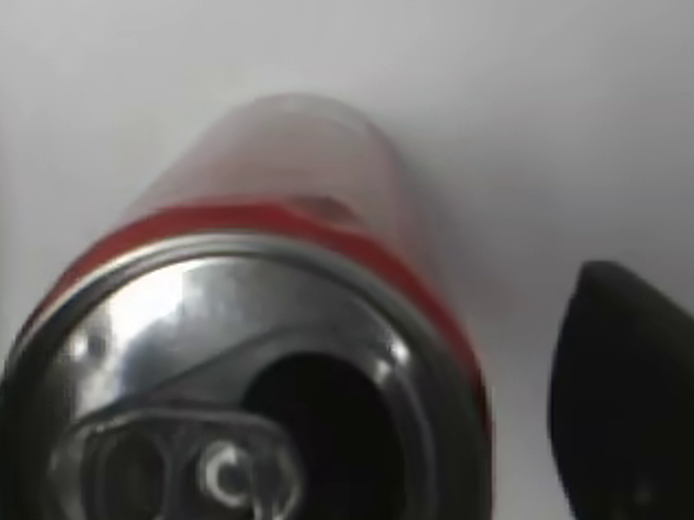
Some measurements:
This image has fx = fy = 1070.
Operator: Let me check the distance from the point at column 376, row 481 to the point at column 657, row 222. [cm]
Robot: 16.6 centimetres.
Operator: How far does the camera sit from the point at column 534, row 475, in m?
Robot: 0.278 metres.
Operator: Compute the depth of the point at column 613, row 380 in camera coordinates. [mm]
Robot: 108 millimetres.
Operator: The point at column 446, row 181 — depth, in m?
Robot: 0.264 metres.
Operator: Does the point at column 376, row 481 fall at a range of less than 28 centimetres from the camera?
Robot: Yes.
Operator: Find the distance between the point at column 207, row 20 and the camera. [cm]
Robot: 25.7 centimetres.
